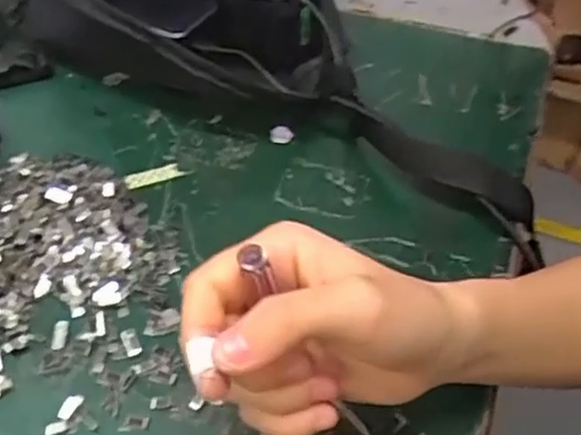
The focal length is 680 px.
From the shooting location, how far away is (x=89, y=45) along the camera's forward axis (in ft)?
1.636

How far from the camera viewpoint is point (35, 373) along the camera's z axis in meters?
0.350

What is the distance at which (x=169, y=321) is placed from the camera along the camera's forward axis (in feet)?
1.227

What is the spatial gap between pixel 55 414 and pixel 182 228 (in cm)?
13.5

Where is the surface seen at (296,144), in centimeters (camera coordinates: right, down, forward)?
(0.4, -5.1, 48.3)

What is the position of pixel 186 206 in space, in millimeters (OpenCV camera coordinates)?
(-67, -7, 437)

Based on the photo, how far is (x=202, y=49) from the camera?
482 mm

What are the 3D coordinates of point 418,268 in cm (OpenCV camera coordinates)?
(7.5, 3.0, 41.8)

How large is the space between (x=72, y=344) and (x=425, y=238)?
22.0cm

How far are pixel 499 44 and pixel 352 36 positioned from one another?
0.404 ft

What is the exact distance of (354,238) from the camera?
42.8 centimetres

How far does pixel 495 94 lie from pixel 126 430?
37.5 cm

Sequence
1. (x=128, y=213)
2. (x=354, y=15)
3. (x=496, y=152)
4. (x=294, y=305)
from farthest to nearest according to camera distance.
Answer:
(x=354, y=15) > (x=496, y=152) > (x=128, y=213) > (x=294, y=305)

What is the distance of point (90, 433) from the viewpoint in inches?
12.90

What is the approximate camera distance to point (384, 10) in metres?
0.601

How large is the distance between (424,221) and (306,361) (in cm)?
21.4

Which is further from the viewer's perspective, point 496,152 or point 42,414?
point 496,152

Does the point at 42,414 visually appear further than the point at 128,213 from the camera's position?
No

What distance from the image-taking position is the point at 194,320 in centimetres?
23.4

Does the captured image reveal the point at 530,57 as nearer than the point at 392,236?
No

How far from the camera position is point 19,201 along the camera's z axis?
411mm

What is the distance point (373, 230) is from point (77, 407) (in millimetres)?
205

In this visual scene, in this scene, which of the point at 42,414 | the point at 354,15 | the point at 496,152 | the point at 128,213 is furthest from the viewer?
the point at 354,15
